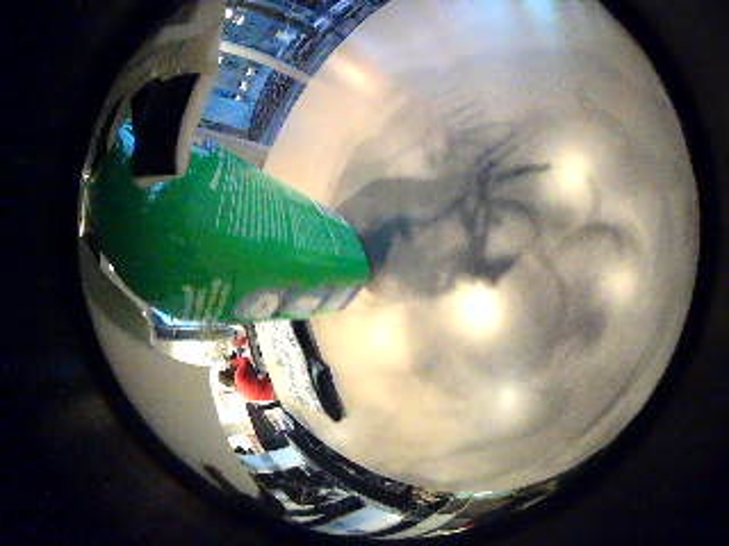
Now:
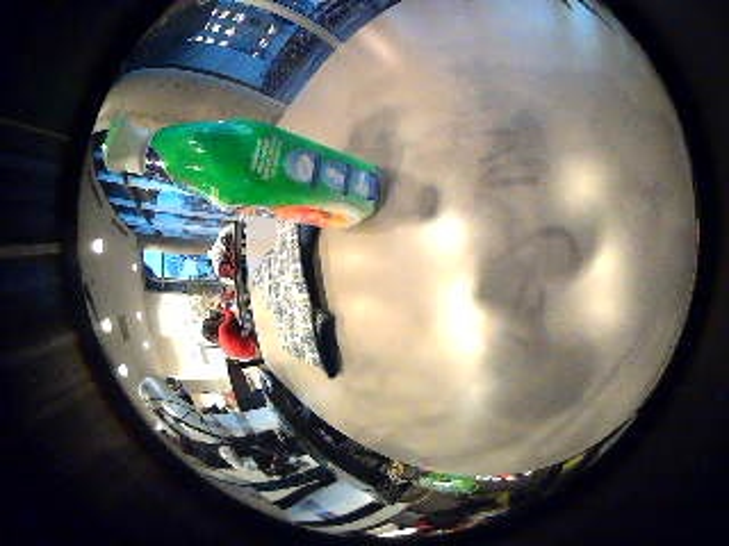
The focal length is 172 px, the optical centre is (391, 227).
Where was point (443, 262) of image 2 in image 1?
[413, 318]
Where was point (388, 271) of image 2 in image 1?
[366, 326]
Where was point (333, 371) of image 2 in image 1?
[338, 417]
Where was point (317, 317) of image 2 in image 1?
[313, 368]
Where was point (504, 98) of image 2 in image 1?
[456, 121]
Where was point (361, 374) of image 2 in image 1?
[362, 418]
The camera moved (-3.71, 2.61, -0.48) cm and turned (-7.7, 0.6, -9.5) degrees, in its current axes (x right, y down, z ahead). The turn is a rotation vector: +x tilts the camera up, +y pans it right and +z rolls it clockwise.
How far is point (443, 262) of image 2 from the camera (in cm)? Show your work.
In image 1: (413, 318)
Lens distortion: too large to triangulate
Estimated depth ≈ 13.7 cm
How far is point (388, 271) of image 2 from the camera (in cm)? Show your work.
In image 1: (366, 326)
Lens distortion: too large to triangulate
Estimated depth ≈ 16.8 cm
